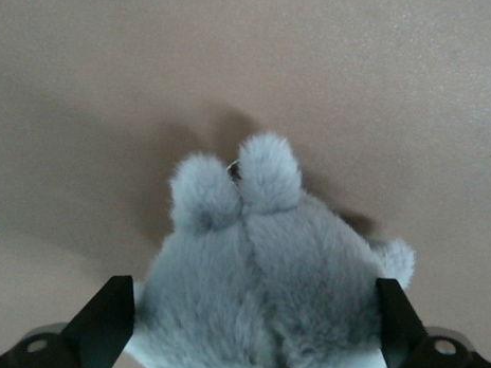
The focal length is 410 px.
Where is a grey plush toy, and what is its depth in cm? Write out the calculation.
Position in the image: (261, 280)
Opposite edges: (161, 249), (378, 309)
Span in the image = sqrt((378 - 161)^2 + (309 - 249)^2) = 225 px
Physical span: about 7.6 cm
Depth = focal length * physical span / span in the image = 410 * 7.6 / 225 = 13.8 cm
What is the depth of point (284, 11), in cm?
14.6
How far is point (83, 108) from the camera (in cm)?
15.1
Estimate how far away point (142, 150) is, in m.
0.158
